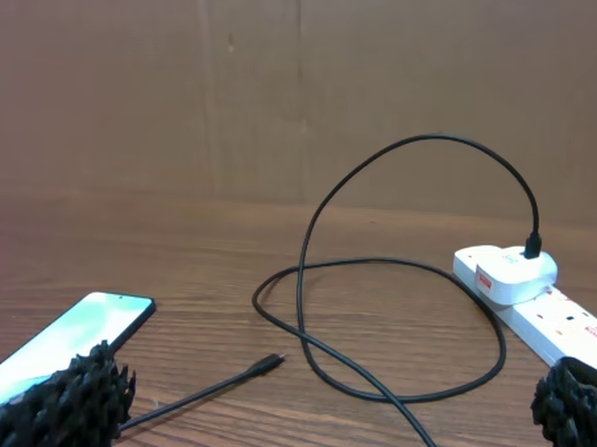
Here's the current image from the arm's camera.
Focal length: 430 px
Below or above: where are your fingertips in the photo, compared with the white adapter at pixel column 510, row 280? below
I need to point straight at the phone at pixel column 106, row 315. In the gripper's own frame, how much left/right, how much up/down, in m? left by 0.22 m, then down by 0.17 m
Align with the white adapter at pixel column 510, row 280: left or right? right
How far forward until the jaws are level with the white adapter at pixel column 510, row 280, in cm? roughly 24 cm
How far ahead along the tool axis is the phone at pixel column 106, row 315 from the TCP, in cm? roughly 25 cm
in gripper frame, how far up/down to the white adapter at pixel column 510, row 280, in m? down by 0.13 m
